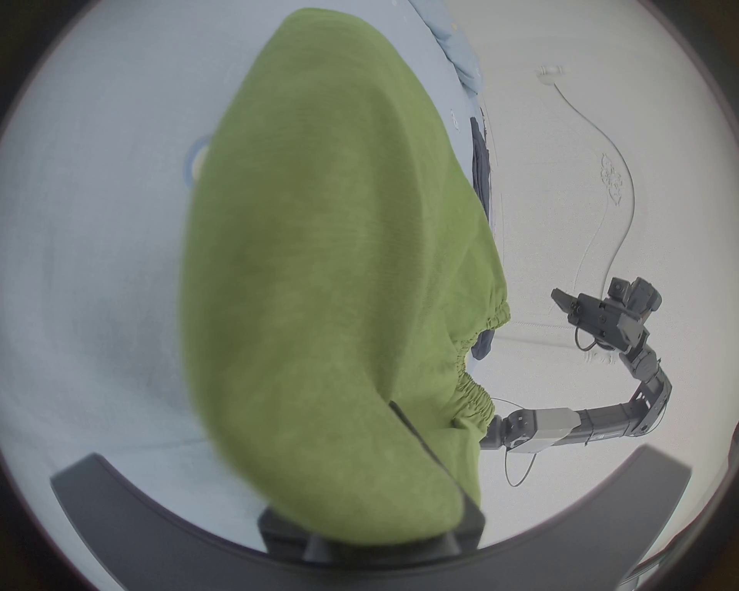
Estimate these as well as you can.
What's the distance to pixel (x=535, y=282) from the camera position? Report lengths in centimeters.

63.6 centimeters

30 centimeters: is pixel (x=509, y=174) farther than that from the camera?

yep

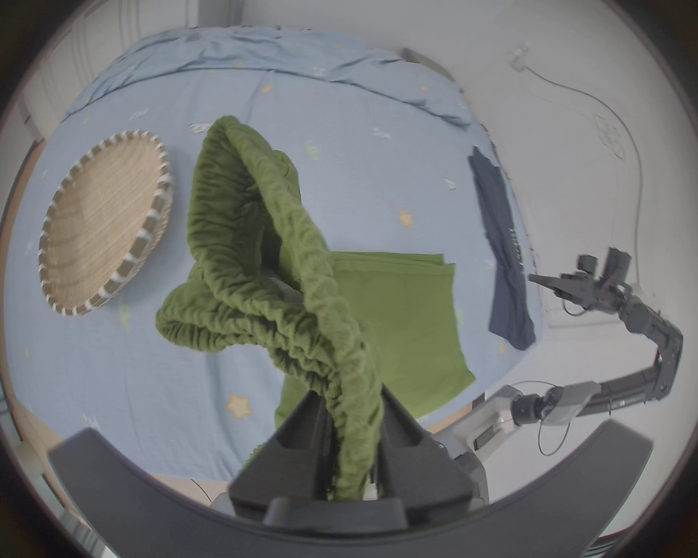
What's the distance to pixel (x=407, y=121) from the camera position? Report lengths in centimeters.

45.1 centimeters

90 centimeters: is pixel (x=412, y=135) farther than that from the camera?

nope

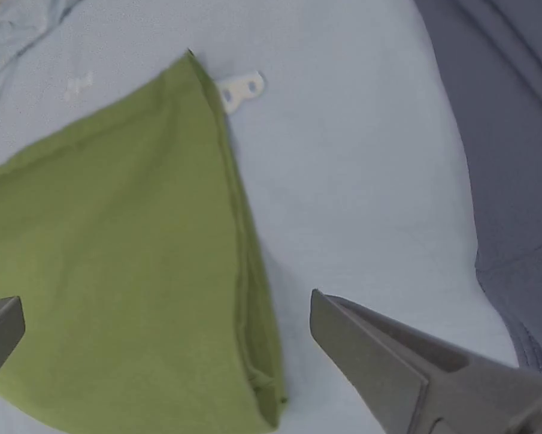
What's the distance to pixel (x=407, y=346) from the camera position? Report lengths in centimeters.

7.6 centimeters

10 centimeters: is pixel (x=371, y=48) farther than that from the camera?

yep

